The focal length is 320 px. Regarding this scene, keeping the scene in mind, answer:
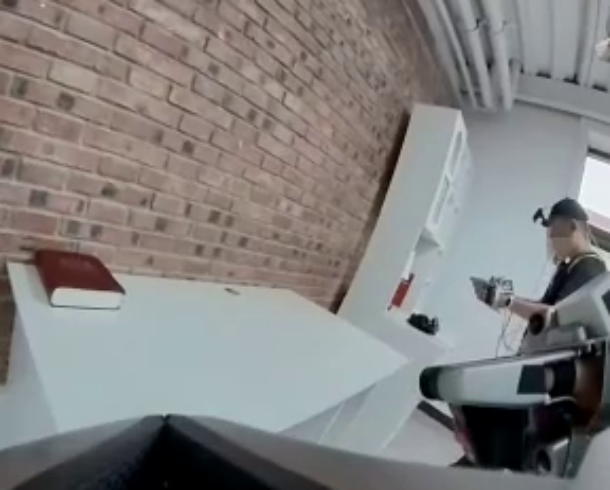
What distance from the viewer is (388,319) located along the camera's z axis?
1833mm

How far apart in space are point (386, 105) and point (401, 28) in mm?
468

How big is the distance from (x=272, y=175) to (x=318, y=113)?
35.1 centimetres

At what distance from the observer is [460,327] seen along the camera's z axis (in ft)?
8.989

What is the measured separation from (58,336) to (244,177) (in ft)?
2.661

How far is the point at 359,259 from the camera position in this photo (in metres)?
2.134

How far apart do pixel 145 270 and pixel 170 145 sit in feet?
1.250

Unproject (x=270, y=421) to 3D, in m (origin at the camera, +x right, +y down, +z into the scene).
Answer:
(-0.040, 0.287, 0.491)

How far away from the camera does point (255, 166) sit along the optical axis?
110.9cm

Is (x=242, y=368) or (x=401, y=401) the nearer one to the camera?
(x=242, y=368)

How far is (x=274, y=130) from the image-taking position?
113.0 centimetres

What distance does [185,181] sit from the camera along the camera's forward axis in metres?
0.886

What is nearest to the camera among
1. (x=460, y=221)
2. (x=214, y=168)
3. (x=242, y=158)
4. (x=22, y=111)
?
(x=22, y=111)

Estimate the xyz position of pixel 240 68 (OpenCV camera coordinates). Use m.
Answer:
(-0.164, -0.545, 0.924)

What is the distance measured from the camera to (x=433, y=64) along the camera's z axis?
7.495 ft

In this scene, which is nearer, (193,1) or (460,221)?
(193,1)

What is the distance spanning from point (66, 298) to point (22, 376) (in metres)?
0.173

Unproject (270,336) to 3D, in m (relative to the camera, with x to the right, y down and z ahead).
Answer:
(-0.087, 0.250, 0.871)

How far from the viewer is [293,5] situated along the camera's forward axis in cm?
102.9

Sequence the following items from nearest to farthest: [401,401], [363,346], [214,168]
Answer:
[214,168], [363,346], [401,401]

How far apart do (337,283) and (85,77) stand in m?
1.696

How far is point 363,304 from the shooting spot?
1.907 m

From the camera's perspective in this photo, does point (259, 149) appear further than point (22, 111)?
Yes
